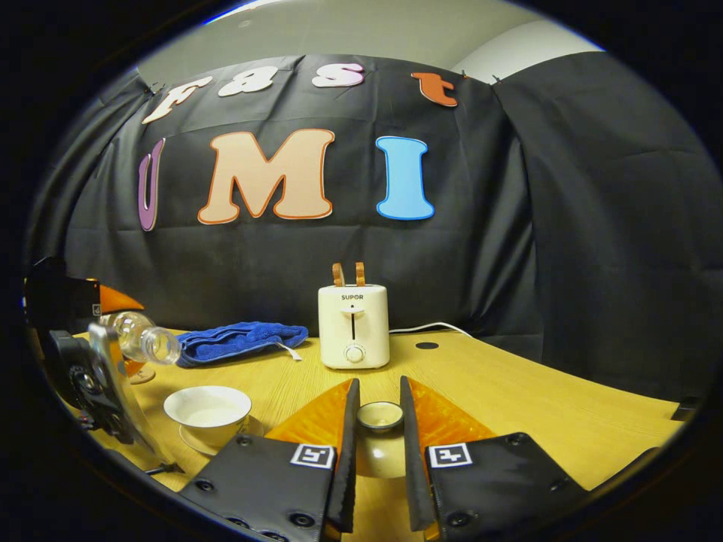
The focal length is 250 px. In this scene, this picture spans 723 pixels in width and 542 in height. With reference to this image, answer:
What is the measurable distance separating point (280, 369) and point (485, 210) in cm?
75.7

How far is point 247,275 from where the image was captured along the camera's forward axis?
25.07 inches

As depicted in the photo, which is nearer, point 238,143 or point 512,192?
point 238,143

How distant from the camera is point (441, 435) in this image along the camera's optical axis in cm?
7.3

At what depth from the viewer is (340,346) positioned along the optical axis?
17.15 inches

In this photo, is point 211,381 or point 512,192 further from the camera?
point 512,192

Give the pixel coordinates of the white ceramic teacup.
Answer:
(207, 410)

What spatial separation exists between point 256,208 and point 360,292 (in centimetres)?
42.1

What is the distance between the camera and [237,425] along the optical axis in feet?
0.50

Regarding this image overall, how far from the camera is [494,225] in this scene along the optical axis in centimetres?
67.1

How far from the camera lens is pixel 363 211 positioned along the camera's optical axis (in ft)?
2.21

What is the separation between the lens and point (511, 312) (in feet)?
2.19

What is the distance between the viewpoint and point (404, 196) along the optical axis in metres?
0.68

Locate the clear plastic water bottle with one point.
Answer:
[140,342]

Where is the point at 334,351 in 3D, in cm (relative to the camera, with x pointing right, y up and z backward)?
(-5.4, -17.5, -43.9)

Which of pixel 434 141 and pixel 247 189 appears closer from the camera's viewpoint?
pixel 247 189

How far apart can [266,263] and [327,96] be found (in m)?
0.70

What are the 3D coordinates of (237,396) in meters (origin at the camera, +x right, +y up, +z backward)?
(-0.134, -0.146, -0.197)

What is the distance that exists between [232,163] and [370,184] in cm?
43.5
